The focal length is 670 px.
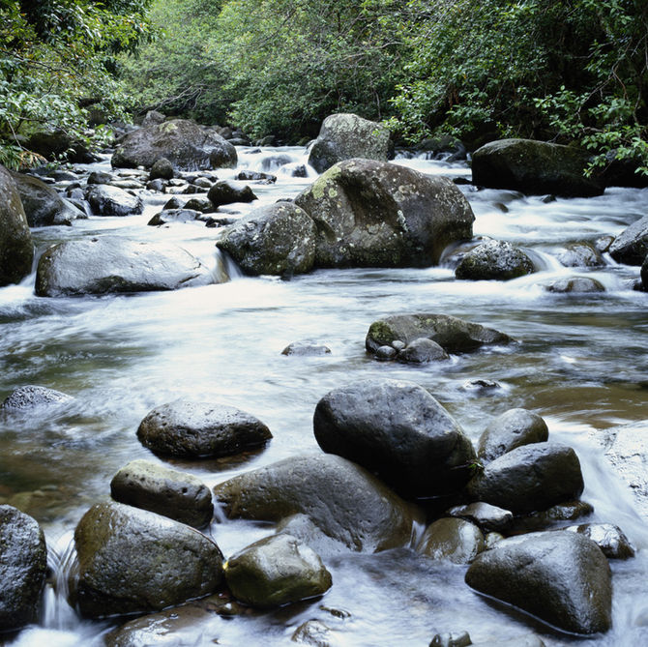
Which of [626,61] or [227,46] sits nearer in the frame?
[626,61]

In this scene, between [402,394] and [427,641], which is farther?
[402,394]

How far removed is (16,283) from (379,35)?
13191 mm

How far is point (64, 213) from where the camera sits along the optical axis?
11.6 meters

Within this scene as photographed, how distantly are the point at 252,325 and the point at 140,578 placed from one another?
14.0 feet

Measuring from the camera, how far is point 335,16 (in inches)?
785

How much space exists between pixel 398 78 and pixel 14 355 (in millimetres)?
17004

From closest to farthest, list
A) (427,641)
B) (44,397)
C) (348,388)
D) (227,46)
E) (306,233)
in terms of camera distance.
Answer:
(427,641) < (348,388) < (44,397) < (306,233) < (227,46)

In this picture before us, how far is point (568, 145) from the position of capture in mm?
12961

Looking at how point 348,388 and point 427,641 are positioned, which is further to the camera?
point 348,388

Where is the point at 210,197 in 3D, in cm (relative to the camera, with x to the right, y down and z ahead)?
(-217, -240, 1272)

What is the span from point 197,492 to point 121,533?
442 millimetres

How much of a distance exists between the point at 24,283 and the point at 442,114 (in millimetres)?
12353

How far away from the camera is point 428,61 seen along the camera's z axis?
1256 cm

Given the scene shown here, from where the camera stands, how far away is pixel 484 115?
492 inches

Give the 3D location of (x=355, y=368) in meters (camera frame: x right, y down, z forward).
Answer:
(0.23, 0.34, 4.96)

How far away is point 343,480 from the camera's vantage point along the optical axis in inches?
117

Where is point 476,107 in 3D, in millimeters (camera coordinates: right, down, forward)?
(2924, -4141, 12812)

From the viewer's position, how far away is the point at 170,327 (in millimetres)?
6535

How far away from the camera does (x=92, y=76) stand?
11.3m

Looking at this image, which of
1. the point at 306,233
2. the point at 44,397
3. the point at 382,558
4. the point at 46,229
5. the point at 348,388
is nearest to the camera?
the point at 382,558

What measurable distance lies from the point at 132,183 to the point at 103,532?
1350cm

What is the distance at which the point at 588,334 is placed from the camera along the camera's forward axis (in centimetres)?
591
